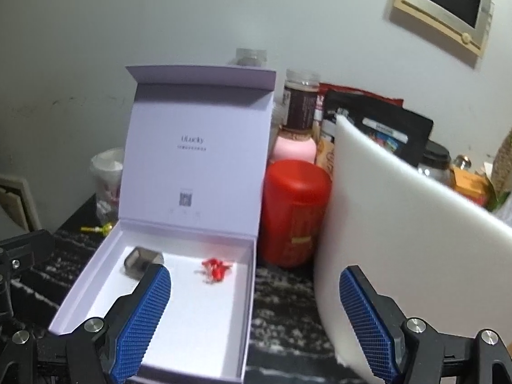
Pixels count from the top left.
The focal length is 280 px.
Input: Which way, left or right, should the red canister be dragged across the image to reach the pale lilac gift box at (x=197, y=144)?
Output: Left.
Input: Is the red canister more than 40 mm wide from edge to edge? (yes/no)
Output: Yes.
